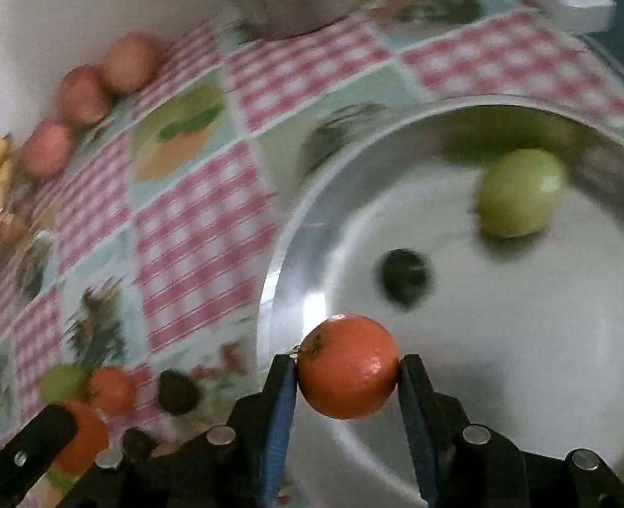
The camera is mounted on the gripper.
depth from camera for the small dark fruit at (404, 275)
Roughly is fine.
About 0.17m from the camera.

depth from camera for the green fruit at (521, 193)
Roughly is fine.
About 0.15m from the camera.

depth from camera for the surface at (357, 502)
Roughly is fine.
About 0.14m from the camera.

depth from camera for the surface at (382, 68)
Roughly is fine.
About 0.25m from the camera.

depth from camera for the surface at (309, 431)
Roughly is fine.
About 0.17m from the camera.

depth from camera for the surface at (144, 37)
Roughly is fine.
About 0.35m from the camera.

